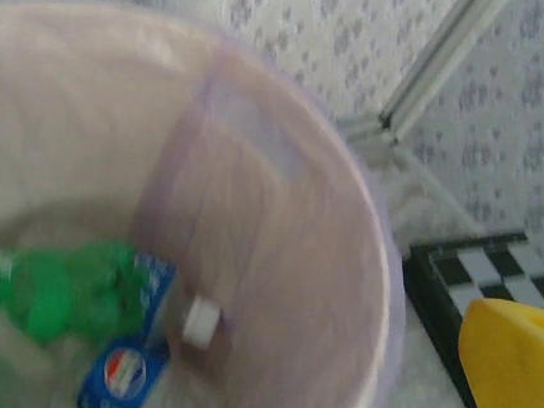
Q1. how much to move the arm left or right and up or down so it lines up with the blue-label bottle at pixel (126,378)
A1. left: 0.053 m, then down: 0.208 m

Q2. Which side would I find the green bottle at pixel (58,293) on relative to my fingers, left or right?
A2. left

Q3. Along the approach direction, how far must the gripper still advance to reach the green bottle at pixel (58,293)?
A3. 0.175 m

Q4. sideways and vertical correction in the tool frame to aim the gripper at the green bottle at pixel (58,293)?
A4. left: 0.095 m, then down: 0.151 m

